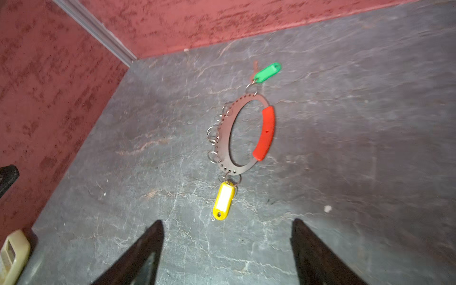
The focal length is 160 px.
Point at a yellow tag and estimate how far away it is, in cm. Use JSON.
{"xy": [225, 195], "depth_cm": 22.1}
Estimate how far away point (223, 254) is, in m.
0.197
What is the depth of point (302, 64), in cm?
25.7
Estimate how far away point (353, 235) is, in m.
0.153
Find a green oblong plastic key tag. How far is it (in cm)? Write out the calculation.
Location: (274, 67)
Endpoints: (255, 80), (280, 64)
Apparent size = √((280 - 255)² + (80 - 64)²) = 30 px
True size ≈ 4.9 cm
Depth = focal length · true size / apparent size = 160 · 4.9 / 30 = 26.1 cm
